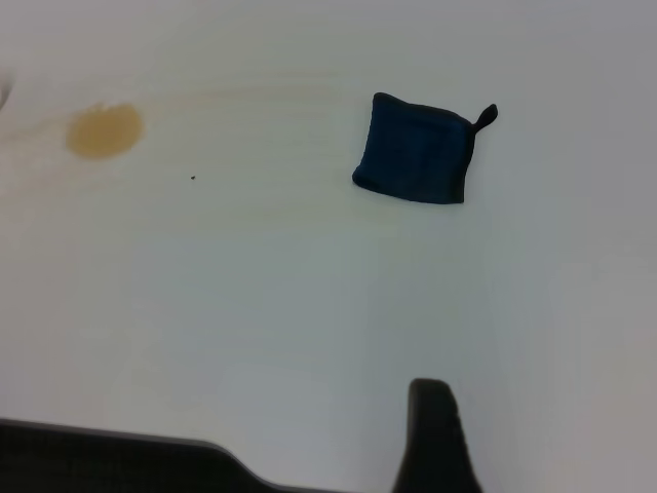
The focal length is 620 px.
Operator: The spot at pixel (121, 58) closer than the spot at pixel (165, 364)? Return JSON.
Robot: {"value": false}
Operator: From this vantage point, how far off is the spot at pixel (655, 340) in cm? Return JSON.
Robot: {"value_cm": 51.3}
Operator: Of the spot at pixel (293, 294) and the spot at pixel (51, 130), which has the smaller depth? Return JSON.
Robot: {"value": "spot at pixel (293, 294)"}
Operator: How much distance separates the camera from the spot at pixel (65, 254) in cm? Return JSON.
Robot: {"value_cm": 56.0}
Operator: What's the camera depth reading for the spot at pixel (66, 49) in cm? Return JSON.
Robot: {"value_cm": 70.3}
